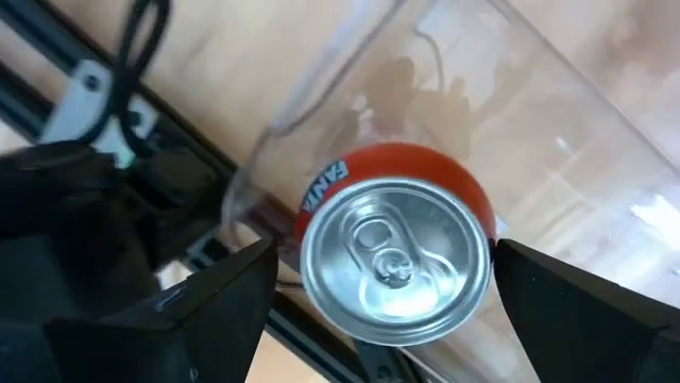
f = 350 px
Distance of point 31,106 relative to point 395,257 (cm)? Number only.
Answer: 25.5
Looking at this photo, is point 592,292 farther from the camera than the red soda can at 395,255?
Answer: No.
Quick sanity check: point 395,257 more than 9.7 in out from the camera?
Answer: No.
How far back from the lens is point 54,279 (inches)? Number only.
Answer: 3.5
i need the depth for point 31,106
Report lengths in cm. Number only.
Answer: 21.8
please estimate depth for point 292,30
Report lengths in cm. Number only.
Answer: 20.3
